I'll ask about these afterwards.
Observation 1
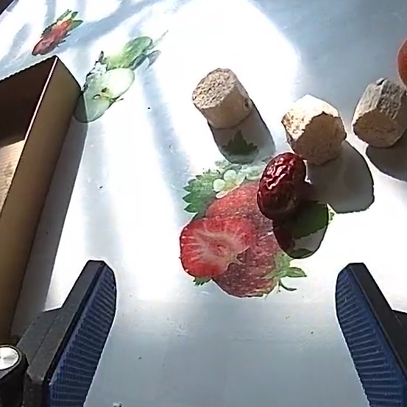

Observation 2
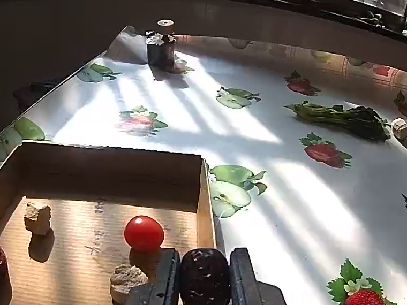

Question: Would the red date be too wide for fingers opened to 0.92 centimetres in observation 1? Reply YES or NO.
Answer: YES

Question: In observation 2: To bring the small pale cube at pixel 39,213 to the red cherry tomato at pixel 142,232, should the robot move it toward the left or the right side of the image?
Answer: Right

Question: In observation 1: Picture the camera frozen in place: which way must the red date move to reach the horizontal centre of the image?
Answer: Left

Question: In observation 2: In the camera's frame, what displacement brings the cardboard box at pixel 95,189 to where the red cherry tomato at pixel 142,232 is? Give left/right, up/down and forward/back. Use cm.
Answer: Right 6.2 centimetres; down 3.1 centimetres; back 6.5 centimetres

